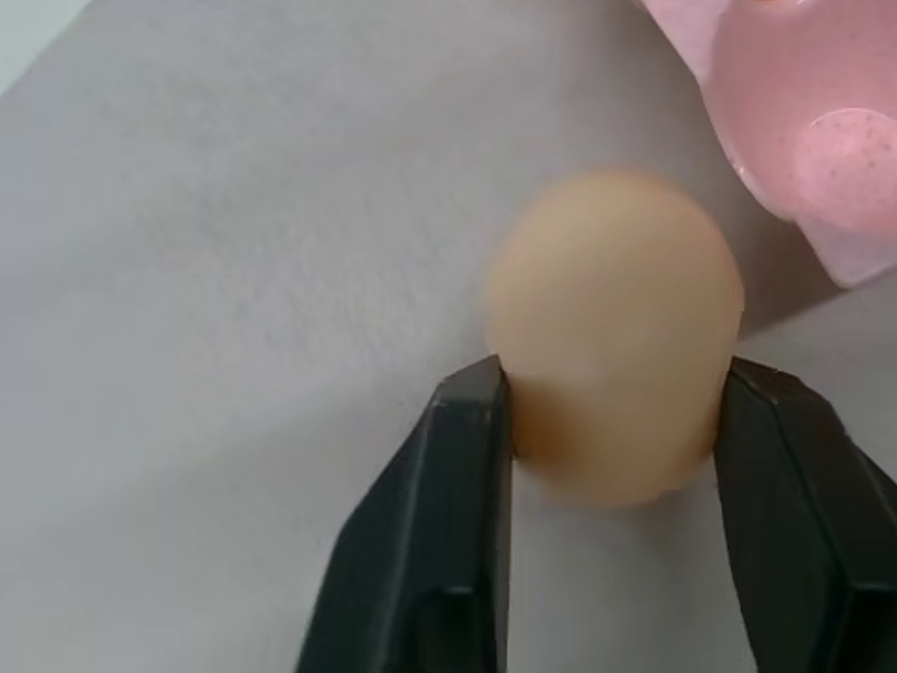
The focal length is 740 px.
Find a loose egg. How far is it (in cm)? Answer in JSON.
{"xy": [614, 336], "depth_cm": 9.3}
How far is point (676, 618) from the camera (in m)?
0.088
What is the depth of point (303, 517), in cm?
11.6
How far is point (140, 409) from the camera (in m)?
0.125
